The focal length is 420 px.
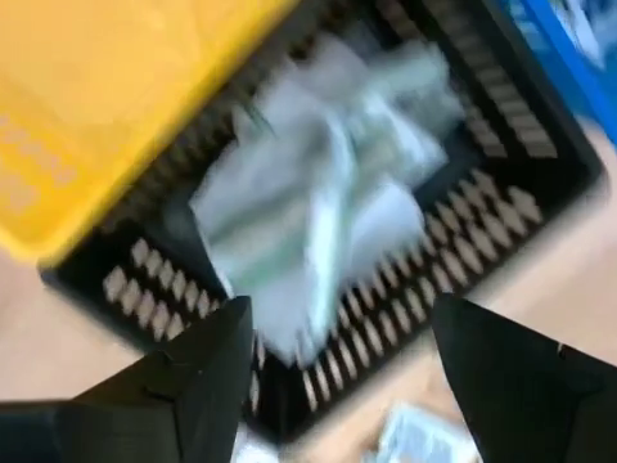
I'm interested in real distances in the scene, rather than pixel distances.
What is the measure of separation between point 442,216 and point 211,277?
100 millimetres

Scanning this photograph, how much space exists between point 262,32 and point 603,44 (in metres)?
0.14

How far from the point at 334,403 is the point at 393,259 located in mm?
60

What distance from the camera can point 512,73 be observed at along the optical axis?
0.431 ft

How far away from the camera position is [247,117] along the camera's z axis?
0.15 m

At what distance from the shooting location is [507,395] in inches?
2.92

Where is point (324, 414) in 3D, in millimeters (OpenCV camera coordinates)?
(6, 69, 156)

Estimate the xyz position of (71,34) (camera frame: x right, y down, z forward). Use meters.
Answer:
(-0.085, -0.070, 0.146)

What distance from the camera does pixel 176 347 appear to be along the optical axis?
7.4cm

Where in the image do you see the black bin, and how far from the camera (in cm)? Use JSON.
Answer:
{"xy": [491, 193], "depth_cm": 16.5}

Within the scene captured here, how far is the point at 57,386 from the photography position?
19.6 cm

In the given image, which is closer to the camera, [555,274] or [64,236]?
[64,236]

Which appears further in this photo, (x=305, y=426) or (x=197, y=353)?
(x=305, y=426)

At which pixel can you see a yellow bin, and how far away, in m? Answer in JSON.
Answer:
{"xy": [54, 104], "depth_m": 0.152}

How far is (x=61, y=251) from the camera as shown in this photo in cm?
11.8

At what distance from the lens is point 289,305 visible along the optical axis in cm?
16.2

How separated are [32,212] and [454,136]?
0.502ft

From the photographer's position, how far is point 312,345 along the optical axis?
16.9 centimetres
